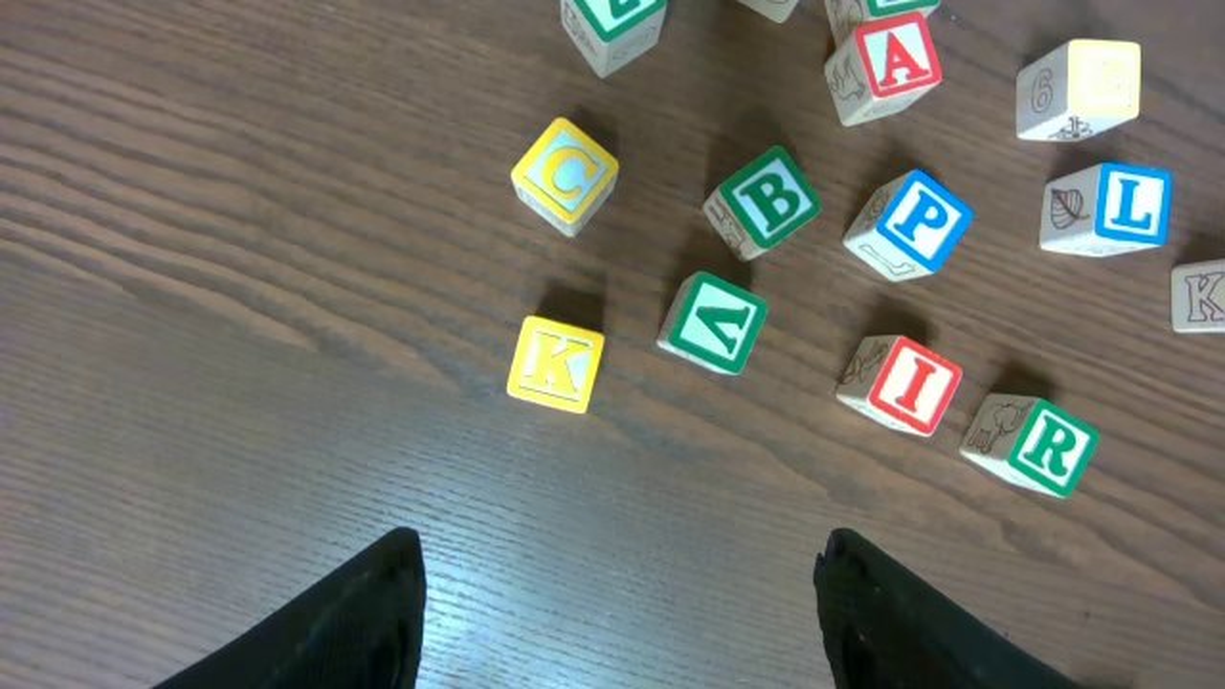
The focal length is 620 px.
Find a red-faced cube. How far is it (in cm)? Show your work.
Position in the image: (900, 381)
Endpoints: (880, 422), (918, 345)
Size in the image = √((918 − 880)² + (422 − 345)²) = 86 px
True size ≈ 3.3 cm
Distance = focal length × true size / size in the image = 620 × 3.3 / 86 = 23.8 cm
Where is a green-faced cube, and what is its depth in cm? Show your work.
Position in the image: (716, 314)
Endpoints: (672, 305), (754, 341)
Size in the image = √((754 − 672)² + (341 − 305)²) = 90 px
True size ≈ 3.3 cm
Distance = focal length × true size / size in the image = 620 × 3.3 / 90 = 22.7 cm
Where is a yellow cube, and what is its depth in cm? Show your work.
Position in the image: (559, 351)
Endpoints: (544, 405), (566, 324)
Size in the image = √((566 − 544)² + (405 − 324)²) = 84 px
True size ≈ 3.1 cm
Distance = focal length × true size / size in the image = 620 × 3.1 / 84 = 22.9 cm
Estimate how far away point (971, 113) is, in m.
0.270
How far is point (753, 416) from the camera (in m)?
0.262
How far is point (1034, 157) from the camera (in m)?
0.271
